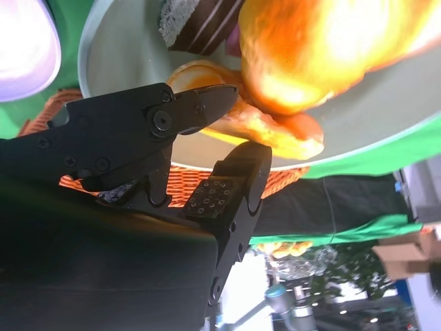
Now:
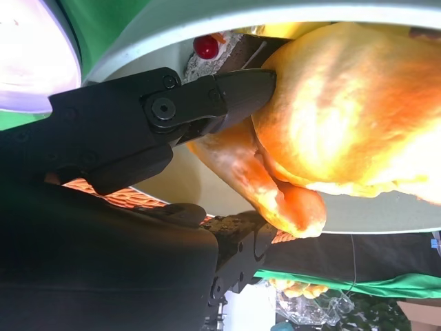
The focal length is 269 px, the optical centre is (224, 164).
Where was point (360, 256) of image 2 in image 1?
[337, 208]
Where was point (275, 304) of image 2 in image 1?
[267, 266]
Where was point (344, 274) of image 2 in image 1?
[325, 227]
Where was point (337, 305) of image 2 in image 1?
[323, 255]
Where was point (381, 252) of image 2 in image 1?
[354, 202]
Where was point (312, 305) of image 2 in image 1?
[300, 260]
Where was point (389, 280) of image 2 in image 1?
[364, 225]
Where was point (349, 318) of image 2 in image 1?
[333, 272]
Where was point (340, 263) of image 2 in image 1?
[320, 217]
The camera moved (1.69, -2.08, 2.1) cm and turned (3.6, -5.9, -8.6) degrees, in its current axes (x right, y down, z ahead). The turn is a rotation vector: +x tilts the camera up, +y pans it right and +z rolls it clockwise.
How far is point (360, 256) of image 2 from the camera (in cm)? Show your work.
Match in image 1: (337, 208)
Lens distortion: small
Without the rotation = (337, 208) rotated by (-3.6, 5.9, 8.6) degrees = (363, 248)
Shift in y = 248 - 256 = -8 px, too small to triangulate
Depth by eye ≈ 92.3 cm
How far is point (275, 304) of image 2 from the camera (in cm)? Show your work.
Match in image 1: (267, 266)
Lens distortion: small
Without the rotation = (267, 266) rotated by (-3.6, 5.9, 8.6) degrees = (280, 296)
Shift in y = 296 - 304 = -8 px, too small to triangulate
Depth by eye ≈ 97.9 cm
